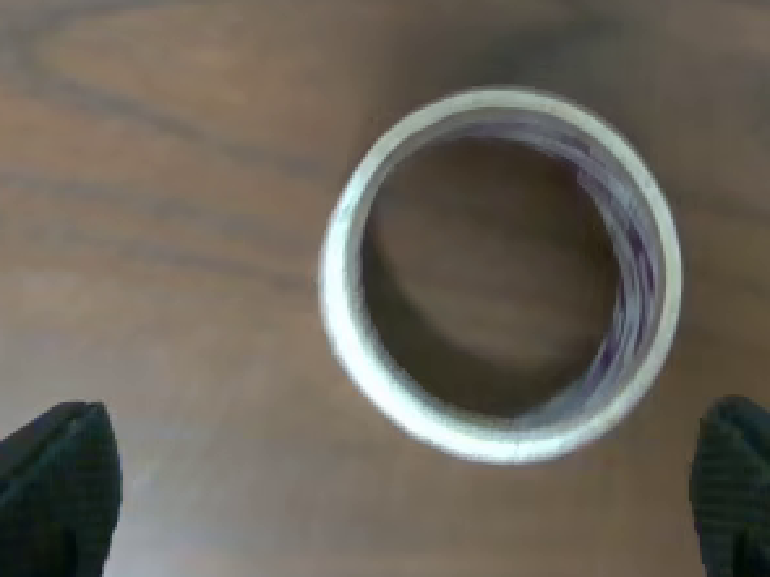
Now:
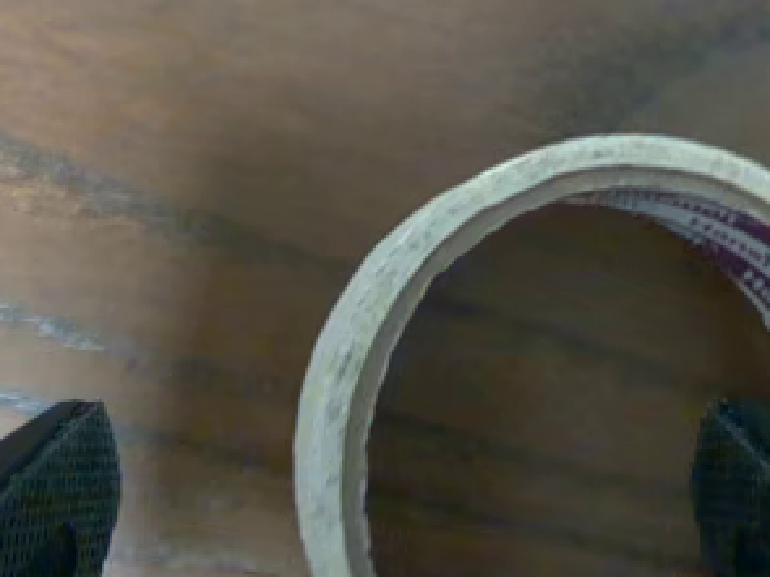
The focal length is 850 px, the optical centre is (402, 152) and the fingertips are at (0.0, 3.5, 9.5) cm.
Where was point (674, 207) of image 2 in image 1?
[530, 133]
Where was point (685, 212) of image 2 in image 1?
[537, 136]
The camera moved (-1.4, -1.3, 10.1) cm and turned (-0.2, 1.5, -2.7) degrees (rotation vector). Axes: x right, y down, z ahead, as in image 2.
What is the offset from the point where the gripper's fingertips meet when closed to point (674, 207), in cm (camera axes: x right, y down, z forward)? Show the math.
Same point in image 1: (530, 133)
Lens distortion: small
With the camera's turn undone = (530, 133) rotated by (0.2, -1.5, 2.7) degrees = (508, 136)
Parallax in x = 508 − 674 = -166 px
Pixels from centre = 508 − 402 = 106 px
Depth = (focal length × move right − pixels from centre × move ahead) / parallax = (850 × (-1.4) − 106 × 10.1) / (-166) = (-1190 − 1070.6) / (-166) = -2260.6 / (-166) = 13.6 cm
Right of the camera = (x − centre x) × depth / focal length = (674 − 402) × 13.6 / 850 = 4.4 cm
Down from the camera = (y − centre y) × depth / focal length = (207 − 152) × 13.6 / 850 = 0.9 cm
Offset = (right, down, depth) − fingertips = (4.4, 0.9, 13.6) − (0.0, 3.5, 9.5) = (4.4, -2.6, 4.1) cm
Is that point where the fingertips would close? no
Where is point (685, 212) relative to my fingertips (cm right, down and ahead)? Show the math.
Same point in image 1: (537, 136)
Lens distortion: small
With the camera's turn undone = (537, 136) rotated by (0.2, -1.5, 2.7) degrees = (515, 139)
Parallax in x = 515 − 685 = -170 px
Pixels from centre = 515 − 402 = 113 px
Depth = (focal length × move right − pixels from centre × move ahead) / parallax = (850 × (-1.4) − 113 × 10.1) / (-170) = (-1190 − 1141.3) / (-170) = -2331.3 / (-170) = 13.7 cm
Right of the camera = (x − centre x) × depth / focal length = (685 − 402) × 13.7 / 850 = 4.6 cm
Down from the camera = (y − centre y) × depth / focal length = (212 − 152) × 13.7 / 850 = 1.0 cm
Offset = (right, down, depth) − fingertips = (4.6, 1.0, 13.7) − (0.0, 3.5, 9.5) = (4.6, -2.5, 4.2) cm
Is that point where the fingertips would close? no
